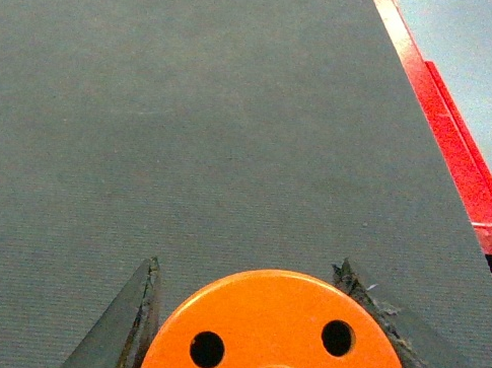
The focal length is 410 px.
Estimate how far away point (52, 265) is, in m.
0.279
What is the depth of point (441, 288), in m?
0.278
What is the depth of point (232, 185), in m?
0.330
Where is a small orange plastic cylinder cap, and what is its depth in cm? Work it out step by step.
Position in the image: (262, 333)
Edges: (158, 333), (382, 333)
Apparent span = 382 − 158 = 224 px
Real span ≈ 4.0 cm
Depth = focal length × real span / apparent span = 410 × 4.0 / 224 = 7.3 cm
